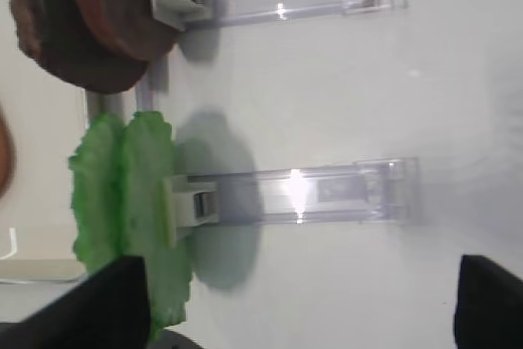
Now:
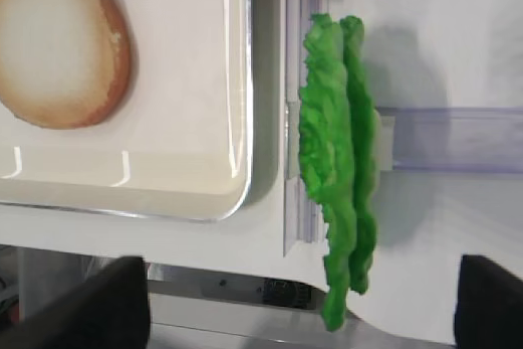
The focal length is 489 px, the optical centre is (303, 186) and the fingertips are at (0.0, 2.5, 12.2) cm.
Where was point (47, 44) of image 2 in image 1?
out of view
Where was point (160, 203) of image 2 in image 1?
[37, 269]
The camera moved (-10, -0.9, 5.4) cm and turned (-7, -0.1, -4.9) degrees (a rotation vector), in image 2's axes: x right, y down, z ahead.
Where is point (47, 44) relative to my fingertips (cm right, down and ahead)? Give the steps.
Same point in image 1: out of view, so can't triangulate
Depth by eye ≈ 28.2 cm
Right of the camera ≈ -14.6 cm
Down from the camera ≈ -8.1 cm
Offset = (right, down, depth) − fingertips = (-14.6, -8.1, 28.2) − (0.0, 2.5, 12.2) = (-14.6, -10.6, 16.0) cm
Would closing now pinch that exact spot? no
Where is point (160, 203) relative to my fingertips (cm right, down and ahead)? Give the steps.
Same point in image 1: (37, 269)
Lens distortion: small
With the camera's turn undone = (37, 269) rotated by (7, 0.1, 4.9) degrees = (37, 186)
Disparity in x = 37 − 160 = -123 px
Pixels from centre = 37 − 303 = -266 px
Depth = (focal length × move right − pixels from centre × move ahead) ÷ disparity = (489 × (-10) − (-266) × 5.4) ÷ (-123) = (-4890 − (-1436.4)) ÷ (-123) = -3453.6 ÷ (-123) = 28.1 cm
Right of the camera = (x − centre x) × depth ÷ focal length = (160 − 303) × 28.1 ÷ 489 = -8.2 cm
Down from the camera = (y − centre y) × depth ÷ focal length = (203 − 186) × 28.1 ÷ 489 = 1.0 cm
Offset = (right, down, depth) − fingertips = (-8.2, 1.0, 28.1) − (0.0, 2.5, 12.2) = (-8.2, -1.5, 15.9) cm
Would closing now pinch that exact spot? no
